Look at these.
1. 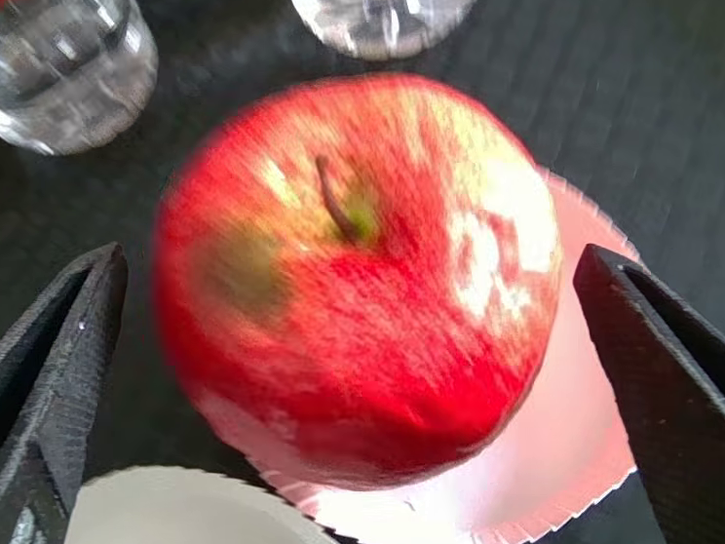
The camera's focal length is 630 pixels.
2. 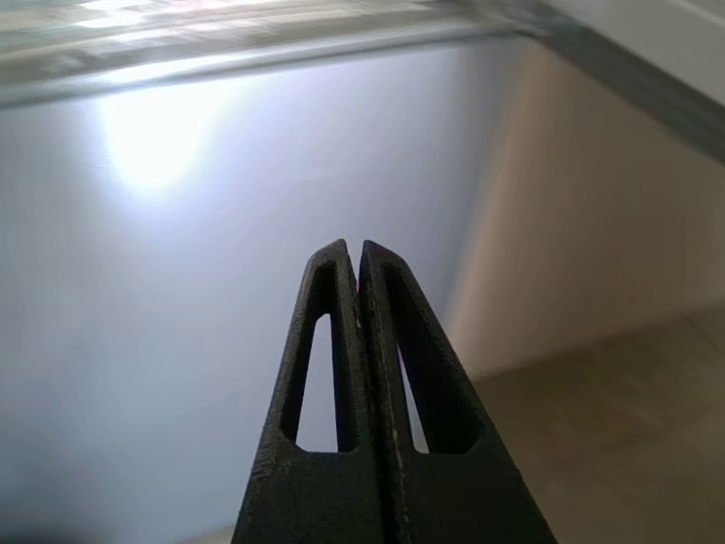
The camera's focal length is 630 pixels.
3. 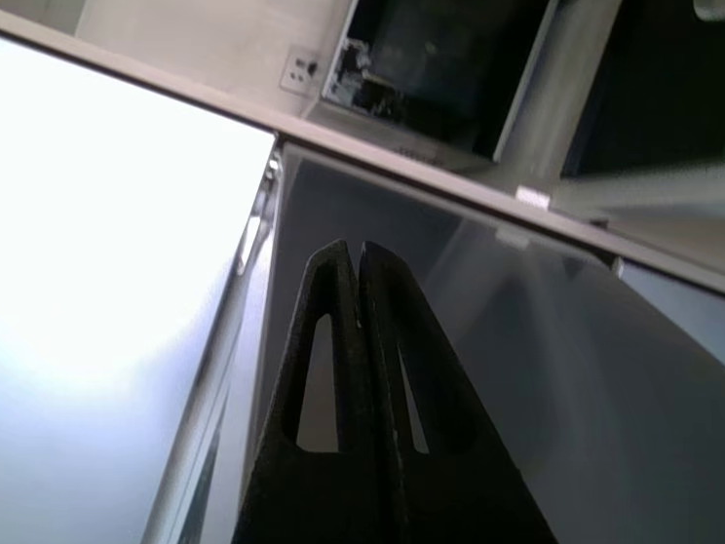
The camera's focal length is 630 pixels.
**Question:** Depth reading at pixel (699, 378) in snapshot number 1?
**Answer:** 3.5 in.

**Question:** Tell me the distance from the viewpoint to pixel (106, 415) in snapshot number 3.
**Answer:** 24.4 in.

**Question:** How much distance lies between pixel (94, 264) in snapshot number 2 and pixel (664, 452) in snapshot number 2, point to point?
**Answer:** 42.7 in.

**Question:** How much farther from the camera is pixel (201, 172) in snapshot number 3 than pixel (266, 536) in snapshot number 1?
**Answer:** 19.8 in.

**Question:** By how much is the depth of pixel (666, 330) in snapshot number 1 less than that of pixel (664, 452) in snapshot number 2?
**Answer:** 43.4 in.

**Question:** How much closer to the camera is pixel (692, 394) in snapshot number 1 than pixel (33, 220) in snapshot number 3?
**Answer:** 20.5 in.

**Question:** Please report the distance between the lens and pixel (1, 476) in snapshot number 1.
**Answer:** 2.6 in.

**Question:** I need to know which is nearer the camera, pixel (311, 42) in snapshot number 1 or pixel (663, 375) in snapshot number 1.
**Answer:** Pixel (663, 375) in snapshot number 1.

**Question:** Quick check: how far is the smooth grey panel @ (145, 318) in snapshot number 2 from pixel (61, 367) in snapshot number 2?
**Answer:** 3.8 in.

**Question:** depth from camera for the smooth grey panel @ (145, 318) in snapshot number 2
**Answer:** 23.8 in.

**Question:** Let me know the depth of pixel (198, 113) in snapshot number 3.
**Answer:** 24.9 in.

